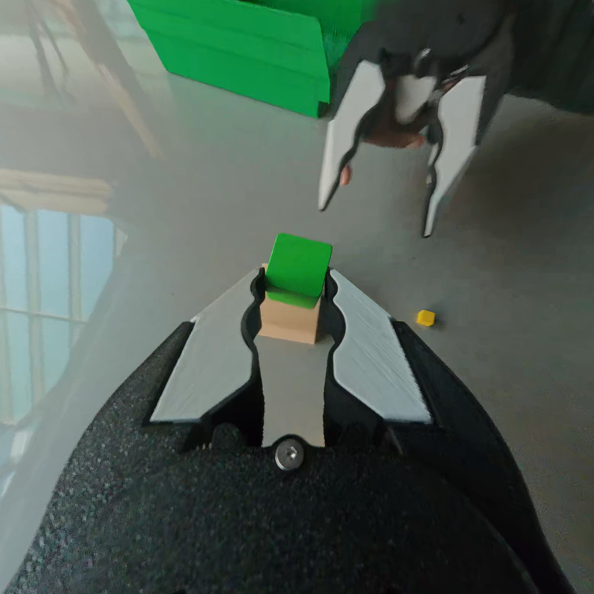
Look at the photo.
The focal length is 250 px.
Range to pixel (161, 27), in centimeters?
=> 32.2 cm.
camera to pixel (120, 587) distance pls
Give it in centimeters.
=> 3.7 cm.
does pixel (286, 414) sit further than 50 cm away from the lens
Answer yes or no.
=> No.
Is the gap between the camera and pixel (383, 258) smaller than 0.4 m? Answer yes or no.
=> Yes.
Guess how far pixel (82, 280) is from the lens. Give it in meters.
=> 0.262 m.
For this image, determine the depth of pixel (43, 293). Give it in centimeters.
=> 25.8 cm.
